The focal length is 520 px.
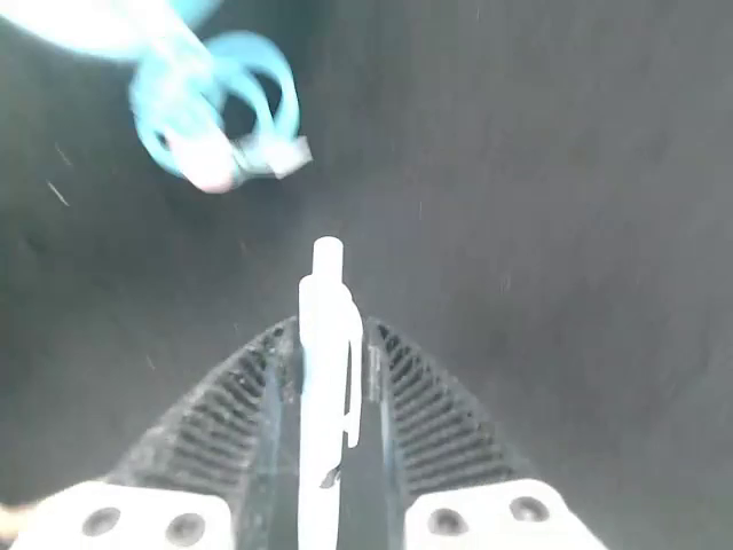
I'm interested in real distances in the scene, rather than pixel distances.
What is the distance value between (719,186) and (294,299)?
229mm

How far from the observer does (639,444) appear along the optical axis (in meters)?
0.287

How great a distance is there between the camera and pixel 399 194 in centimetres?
24.7

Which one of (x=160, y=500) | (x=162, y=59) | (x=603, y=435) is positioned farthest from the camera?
(x=603, y=435)

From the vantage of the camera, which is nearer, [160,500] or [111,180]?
[160,500]

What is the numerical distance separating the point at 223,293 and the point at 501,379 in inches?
5.77

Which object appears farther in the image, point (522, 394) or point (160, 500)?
point (522, 394)

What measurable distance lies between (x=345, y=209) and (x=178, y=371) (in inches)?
4.28

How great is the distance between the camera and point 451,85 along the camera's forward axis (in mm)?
243

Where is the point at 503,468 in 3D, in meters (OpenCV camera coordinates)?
(0.024, 0.032, 0.085)

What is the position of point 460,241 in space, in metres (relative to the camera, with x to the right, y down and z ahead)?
(0.050, -0.014, 0.255)

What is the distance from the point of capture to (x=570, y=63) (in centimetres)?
24.9

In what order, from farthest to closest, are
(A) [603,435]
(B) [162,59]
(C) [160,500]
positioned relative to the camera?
(A) [603,435] > (B) [162,59] > (C) [160,500]

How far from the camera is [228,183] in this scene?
0.234m

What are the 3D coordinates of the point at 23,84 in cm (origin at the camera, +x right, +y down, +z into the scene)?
(-13.8, -7.7, 21.4)

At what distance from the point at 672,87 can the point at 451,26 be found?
118mm

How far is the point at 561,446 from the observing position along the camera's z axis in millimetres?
280

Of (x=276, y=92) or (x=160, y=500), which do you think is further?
(x=276, y=92)

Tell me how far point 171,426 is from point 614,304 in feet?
0.809

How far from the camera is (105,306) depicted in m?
0.233

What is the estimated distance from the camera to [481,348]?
0.869 feet

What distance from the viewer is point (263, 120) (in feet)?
0.735

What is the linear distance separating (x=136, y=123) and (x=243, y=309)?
0.094 metres
